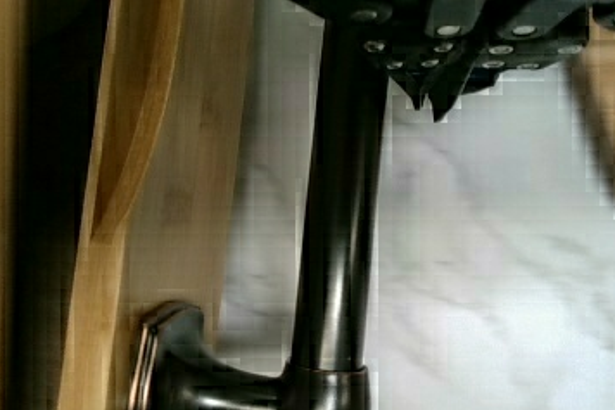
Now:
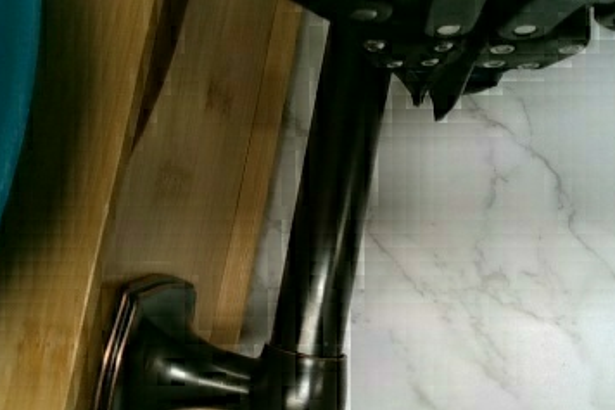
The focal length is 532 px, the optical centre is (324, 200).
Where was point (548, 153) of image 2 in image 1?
[454, 146]
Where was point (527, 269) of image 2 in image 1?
[442, 258]
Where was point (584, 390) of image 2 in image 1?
[502, 369]
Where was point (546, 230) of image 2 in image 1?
[457, 220]
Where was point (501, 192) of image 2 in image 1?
[413, 187]
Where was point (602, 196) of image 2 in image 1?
[506, 184]
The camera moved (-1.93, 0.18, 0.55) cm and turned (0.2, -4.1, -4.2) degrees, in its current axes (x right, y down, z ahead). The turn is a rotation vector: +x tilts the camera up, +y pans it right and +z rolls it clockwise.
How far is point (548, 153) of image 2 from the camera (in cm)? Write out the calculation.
Same point in image 1: (454, 146)
Lens distortion: small
With the camera's turn undone = (454, 146) rotated by (-0.2, 4.1, 4.2) degrees = (499, 158)
Parallax in x = 499 − 548 = -49 px
Pixels from centre = 499 − 324 = 175 px
Depth = (focal length × move right − pixels from centre × move ahead) ÷ parallax = (532 × (-1.93) − 175 × 0.55) ÷ (-49) = (-1026.76 − 96.25) ÷ (-49) = -1123.01 ÷ (-49) = 22.9 cm
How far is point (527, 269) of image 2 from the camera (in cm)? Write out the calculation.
Same point in image 1: (442, 258)
Lens distortion: small
With the camera's turn undone = (442, 258) rotated by (-0.2, 4.1, 4.2) degrees = (478, 271)
Parallax in x = 478 − 527 = -49 px
Pixels from centre = 478 − 324 = 154 px
Depth = (focal length × move right − pixels from centre × move ahead) ÷ parallax = (532 × (-1.93) − 154 × 0.55) ÷ (-49) = (-1026.76 − 84.7) ÷ (-49) = -1111.46 ÷ (-49) = 22.7 cm
